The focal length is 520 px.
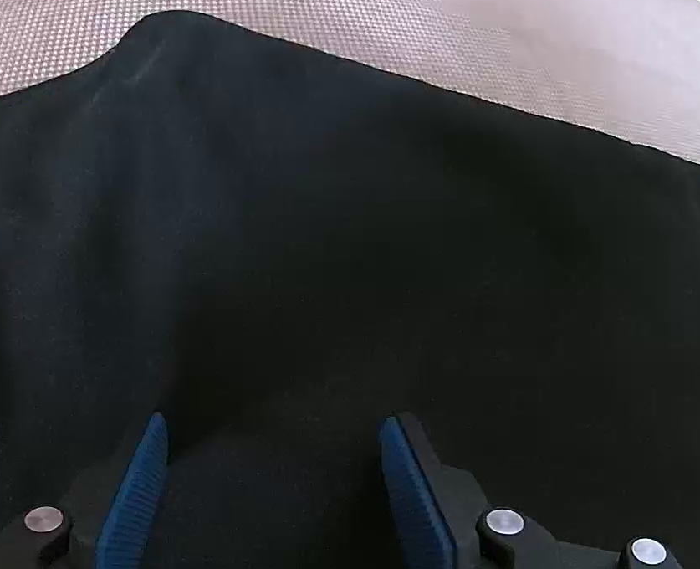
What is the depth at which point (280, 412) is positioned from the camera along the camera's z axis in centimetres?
12.4

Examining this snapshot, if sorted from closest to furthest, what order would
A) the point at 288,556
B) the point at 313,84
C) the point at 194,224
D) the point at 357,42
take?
the point at 288,556 < the point at 194,224 < the point at 313,84 < the point at 357,42

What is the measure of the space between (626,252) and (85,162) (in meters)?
0.201

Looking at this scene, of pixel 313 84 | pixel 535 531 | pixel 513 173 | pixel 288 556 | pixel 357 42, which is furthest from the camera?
pixel 357 42

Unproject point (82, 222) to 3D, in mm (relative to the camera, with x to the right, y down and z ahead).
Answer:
(-70, -17, 122)

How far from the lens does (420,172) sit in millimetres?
170

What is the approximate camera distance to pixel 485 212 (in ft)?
0.568

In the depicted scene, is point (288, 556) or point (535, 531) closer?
point (535, 531)

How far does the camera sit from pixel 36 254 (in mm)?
113

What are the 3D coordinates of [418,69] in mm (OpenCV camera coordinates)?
(33, -94, 214)

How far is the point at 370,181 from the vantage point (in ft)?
0.522

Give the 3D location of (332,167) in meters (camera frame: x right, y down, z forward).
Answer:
(-0.005, -0.036, 0.156)

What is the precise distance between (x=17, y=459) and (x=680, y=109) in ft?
1.340

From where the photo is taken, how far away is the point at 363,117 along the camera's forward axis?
0.169 m

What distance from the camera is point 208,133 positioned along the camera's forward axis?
0.477ft

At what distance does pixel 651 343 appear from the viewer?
0.177 m

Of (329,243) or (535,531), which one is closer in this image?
(535,531)

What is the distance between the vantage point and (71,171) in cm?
12.7

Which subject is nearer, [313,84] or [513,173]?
[313,84]

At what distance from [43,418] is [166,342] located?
0.036 metres

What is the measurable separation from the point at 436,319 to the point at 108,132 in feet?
0.364

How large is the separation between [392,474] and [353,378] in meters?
0.032

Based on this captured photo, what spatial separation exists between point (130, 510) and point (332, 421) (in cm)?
5.8
